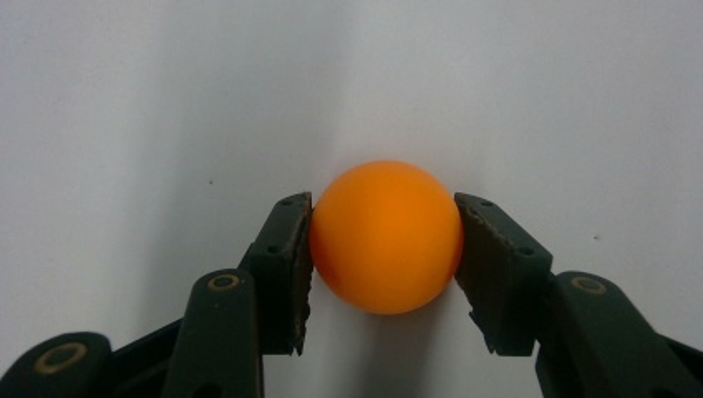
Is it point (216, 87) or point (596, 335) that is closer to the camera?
point (596, 335)

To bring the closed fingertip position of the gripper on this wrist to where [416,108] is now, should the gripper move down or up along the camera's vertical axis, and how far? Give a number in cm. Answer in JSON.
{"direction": "up", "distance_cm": 3.8}

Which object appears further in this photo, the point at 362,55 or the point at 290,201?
the point at 362,55

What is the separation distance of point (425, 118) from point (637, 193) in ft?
0.23

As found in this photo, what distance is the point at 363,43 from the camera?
0.402ft

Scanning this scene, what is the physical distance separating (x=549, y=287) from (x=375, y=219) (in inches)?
1.38

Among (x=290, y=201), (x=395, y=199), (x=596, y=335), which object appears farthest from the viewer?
(x=290, y=201)

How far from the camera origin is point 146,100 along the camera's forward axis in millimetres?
130

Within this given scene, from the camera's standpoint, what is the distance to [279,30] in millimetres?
125

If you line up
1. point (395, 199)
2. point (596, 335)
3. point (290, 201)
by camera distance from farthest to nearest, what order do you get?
point (290, 201), point (395, 199), point (596, 335)

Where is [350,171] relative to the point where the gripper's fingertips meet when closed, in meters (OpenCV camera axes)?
(-0.010, -0.014, -0.026)

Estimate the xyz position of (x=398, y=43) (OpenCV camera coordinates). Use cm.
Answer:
(1.6, -5.3, 12.1)

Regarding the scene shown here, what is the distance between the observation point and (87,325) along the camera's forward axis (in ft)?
0.43

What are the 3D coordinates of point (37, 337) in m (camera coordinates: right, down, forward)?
(-0.117, 0.051, 0.133)

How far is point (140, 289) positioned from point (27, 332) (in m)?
0.05

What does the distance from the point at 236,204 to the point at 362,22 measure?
0.08m

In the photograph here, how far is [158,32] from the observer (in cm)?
13.0

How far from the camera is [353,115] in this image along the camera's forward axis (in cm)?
12.3

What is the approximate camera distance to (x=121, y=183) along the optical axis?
13.0 centimetres

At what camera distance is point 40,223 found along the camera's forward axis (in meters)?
0.13

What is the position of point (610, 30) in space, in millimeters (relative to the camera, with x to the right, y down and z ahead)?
(83, -54, 114)

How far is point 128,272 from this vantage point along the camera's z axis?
0.426ft

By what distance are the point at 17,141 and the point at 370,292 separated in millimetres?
148

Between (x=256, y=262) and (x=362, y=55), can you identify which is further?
(x=362, y=55)

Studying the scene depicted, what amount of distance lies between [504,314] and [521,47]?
90mm

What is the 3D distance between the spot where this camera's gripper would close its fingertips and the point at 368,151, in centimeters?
2.5

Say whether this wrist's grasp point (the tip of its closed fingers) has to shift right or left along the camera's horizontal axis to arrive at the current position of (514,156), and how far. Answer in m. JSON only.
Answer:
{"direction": "right", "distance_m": 0.044}
